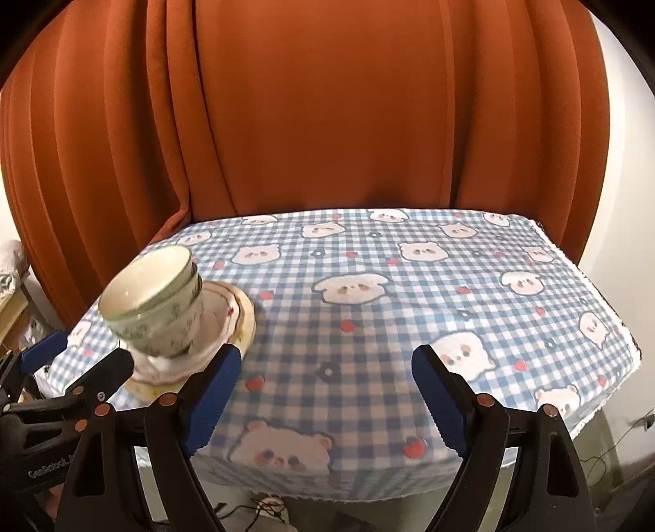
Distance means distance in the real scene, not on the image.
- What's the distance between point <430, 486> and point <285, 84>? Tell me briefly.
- distance from point <430, 486> to point <285, 84> is roughly 761 mm
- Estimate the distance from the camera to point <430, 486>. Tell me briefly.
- Point <430, 486> has a depth from the camera of 202 mm.
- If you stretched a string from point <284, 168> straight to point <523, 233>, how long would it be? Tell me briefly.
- Between point <284, 168> and point <523, 233>, the distance is 687 mm.
